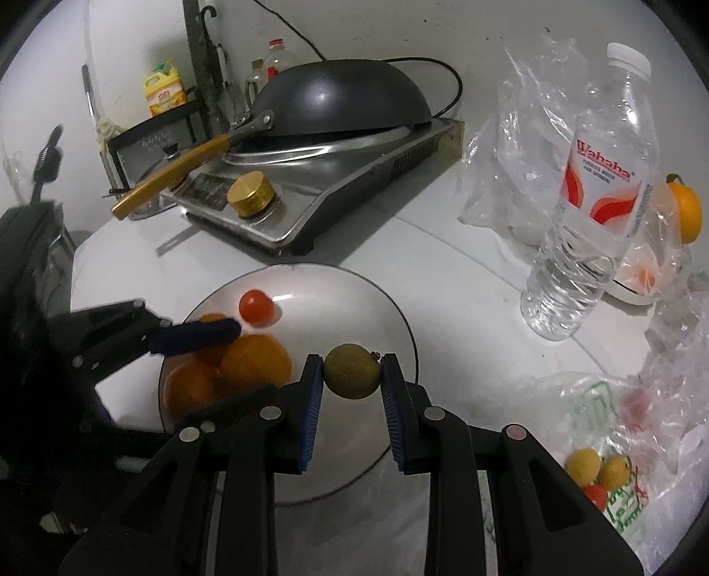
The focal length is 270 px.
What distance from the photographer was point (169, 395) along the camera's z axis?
0.425ft

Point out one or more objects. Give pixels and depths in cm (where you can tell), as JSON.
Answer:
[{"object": "water bottle", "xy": [594, 191]}, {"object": "plastic bags", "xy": [621, 443]}, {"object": "small greenish-brown fruit", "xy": [352, 371], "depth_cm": 10.8}]

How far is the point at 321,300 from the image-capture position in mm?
213

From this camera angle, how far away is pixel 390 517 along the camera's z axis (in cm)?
11.3

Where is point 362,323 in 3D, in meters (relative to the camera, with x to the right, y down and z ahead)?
(0.008, 0.024, 0.193)

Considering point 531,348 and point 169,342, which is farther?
point 531,348

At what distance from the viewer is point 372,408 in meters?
0.15

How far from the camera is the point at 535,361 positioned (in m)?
0.17

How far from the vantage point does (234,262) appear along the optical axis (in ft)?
0.94

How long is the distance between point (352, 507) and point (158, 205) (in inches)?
24.82

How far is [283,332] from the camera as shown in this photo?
205 millimetres

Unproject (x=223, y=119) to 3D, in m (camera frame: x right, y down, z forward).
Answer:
(-0.456, -0.613, 0.764)

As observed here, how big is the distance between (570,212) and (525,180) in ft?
0.27

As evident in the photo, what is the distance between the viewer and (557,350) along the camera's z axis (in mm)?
172

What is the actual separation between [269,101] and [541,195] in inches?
13.73

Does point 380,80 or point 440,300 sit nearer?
point 440,300

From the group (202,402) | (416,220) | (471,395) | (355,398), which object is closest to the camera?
(355,398)

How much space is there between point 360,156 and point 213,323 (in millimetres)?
214
